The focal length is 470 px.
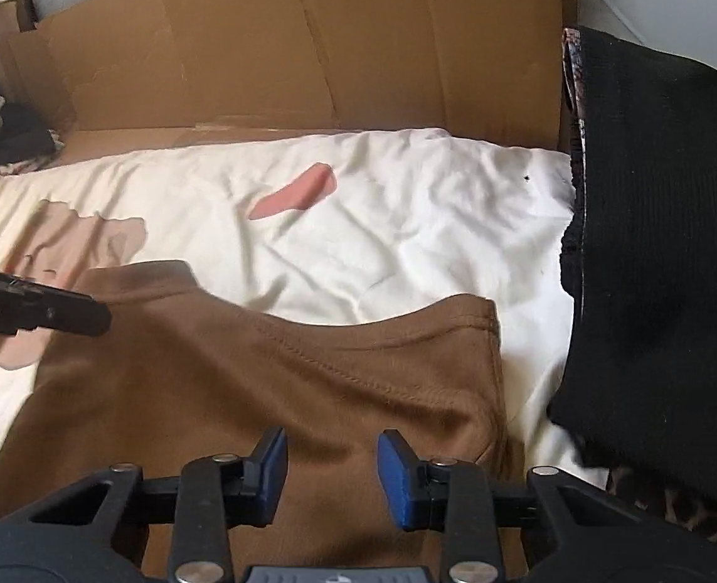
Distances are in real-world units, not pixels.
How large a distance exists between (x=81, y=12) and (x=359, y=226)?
560 millimetres

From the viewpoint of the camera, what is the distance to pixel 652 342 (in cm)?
16.4

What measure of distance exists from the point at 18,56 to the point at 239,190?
61.1 centimetres

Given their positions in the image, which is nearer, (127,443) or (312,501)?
(312,501)

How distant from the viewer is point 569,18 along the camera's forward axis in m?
0.288

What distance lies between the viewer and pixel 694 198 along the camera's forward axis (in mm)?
158

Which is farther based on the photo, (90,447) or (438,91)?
(438,91)

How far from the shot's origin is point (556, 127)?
362 mm

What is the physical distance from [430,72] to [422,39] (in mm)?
32

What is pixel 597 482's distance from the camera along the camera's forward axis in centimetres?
17.6

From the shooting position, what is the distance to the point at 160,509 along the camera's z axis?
0.079 meters

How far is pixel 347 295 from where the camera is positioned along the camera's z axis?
0.894ft

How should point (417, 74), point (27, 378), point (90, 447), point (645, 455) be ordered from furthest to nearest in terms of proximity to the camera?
1. point (417, 74)
2. point (27, 378)
3. point (90, 447)
4. point (645, 455)

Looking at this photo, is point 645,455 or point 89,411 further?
point 89,411

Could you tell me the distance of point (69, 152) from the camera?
59.8cm

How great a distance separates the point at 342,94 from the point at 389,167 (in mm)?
130

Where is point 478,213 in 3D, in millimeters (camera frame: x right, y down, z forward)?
(80, -53, 302)

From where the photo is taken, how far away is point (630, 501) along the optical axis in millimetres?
159

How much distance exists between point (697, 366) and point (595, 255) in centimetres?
6.3

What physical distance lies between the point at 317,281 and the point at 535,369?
0.453ft

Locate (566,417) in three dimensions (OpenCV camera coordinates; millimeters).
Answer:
(93, 54, 188)

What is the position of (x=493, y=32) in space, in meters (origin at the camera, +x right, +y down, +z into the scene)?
(0.107, -0.208, 0.322)

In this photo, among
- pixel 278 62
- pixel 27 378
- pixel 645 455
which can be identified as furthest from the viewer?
pixel 278 62
